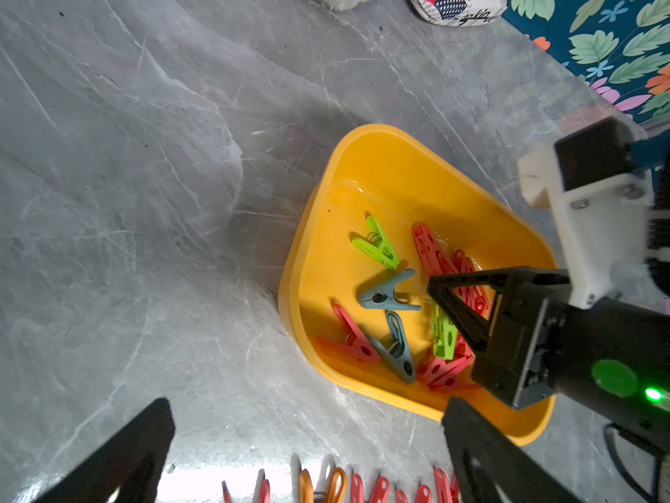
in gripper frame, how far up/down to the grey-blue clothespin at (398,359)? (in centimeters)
Down by 9.0 centimeters

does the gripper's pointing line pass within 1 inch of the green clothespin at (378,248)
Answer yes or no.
No

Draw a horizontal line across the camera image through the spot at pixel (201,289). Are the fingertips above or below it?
Below

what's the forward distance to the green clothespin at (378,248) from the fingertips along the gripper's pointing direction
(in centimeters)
15.7 centimeters

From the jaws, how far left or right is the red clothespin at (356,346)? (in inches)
Right by 1.3 inches

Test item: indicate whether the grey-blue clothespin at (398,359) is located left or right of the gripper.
Right

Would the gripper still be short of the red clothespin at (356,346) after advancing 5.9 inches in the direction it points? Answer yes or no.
No

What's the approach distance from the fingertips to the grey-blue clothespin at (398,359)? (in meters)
0.108 meters

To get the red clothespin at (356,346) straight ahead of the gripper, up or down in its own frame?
Down

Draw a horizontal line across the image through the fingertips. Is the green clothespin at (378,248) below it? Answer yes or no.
No

